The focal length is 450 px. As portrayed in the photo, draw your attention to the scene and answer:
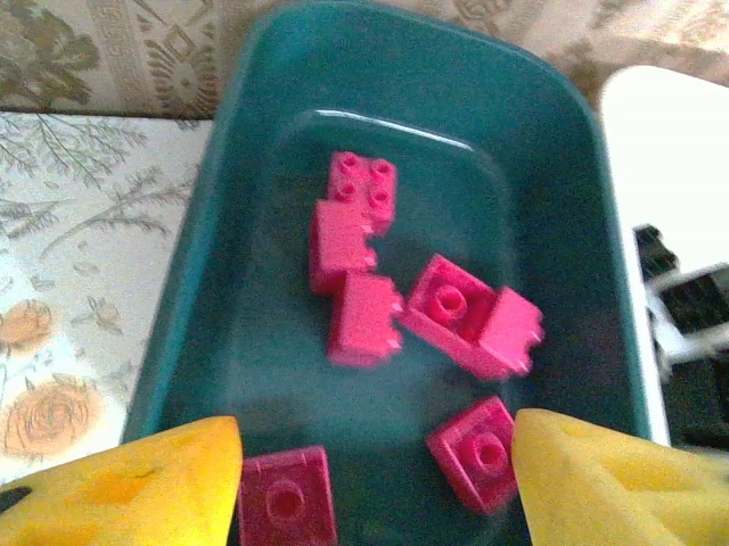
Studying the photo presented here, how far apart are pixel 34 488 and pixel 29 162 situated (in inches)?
7.58

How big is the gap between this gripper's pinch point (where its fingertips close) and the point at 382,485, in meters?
0.104

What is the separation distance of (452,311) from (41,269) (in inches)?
6.97

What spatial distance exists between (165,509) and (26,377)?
0.486 feet

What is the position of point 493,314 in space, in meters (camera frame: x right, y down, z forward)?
(0.054, 0.018, 0.191)

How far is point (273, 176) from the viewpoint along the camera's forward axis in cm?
22.3

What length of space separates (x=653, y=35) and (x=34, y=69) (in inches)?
12.75

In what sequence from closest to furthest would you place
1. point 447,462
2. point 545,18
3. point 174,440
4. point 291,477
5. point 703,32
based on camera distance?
1. point 174,440
2. point 291,477
3. point 447,462
4. point 545,18
5. point 703,32

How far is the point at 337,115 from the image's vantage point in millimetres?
243

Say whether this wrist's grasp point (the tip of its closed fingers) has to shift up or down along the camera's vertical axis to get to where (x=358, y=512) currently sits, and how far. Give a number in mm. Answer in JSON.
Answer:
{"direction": "down", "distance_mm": 62}

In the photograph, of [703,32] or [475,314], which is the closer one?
[475,314]

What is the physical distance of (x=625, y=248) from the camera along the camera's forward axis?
0.181m

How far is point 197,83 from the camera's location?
0.753 ft

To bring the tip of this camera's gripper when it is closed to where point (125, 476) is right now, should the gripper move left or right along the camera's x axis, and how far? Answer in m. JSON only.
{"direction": "left", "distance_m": 0.042}

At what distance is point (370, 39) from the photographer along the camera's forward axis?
0.208 metres

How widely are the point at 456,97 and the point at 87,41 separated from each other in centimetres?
17.8

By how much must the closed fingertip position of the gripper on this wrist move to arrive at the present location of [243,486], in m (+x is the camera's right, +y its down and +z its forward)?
(-0.045, 0.039, 0.058)

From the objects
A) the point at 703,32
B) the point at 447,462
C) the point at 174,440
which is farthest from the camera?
the point at 703,32

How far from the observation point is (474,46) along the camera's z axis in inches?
8.32

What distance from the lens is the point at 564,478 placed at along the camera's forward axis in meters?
0.070

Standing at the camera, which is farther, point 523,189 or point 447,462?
point 523,189

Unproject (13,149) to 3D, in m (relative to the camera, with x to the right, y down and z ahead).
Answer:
(-0.164, -0.057, 0.202)

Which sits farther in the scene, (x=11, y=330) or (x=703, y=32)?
(x=703, y=32)

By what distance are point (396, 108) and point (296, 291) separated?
0.116m

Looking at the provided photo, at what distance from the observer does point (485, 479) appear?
0.573 ft

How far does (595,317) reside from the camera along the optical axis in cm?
18.1

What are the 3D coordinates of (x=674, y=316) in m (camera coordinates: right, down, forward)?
(0.174, 0.025, 0.250)
